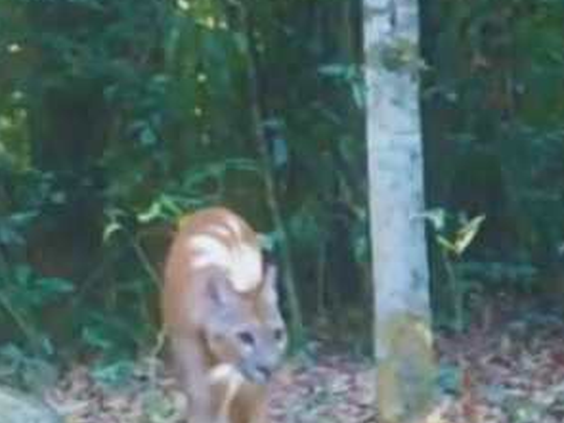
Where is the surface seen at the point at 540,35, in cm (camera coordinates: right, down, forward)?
(63, -43, 524)

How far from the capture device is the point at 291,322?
525 cm

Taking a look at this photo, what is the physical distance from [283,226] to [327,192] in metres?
0.14

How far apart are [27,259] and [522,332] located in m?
1.22

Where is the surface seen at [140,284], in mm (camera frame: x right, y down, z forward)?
(-346, 178, 5201)

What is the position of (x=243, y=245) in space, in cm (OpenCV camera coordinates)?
(-9, 8, 517)

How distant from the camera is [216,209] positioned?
5116mm

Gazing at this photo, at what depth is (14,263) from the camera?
16.8ft

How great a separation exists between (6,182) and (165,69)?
47 cm

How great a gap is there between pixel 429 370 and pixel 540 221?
0.49 meters

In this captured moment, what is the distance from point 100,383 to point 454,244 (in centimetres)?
96

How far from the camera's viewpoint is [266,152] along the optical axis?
17.1 ft

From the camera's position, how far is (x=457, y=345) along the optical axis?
5241mm

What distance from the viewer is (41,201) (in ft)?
16.7

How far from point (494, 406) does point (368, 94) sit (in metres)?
0.82

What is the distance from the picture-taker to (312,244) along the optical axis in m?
5.26

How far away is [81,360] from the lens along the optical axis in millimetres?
5065

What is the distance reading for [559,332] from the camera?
534 centimetres
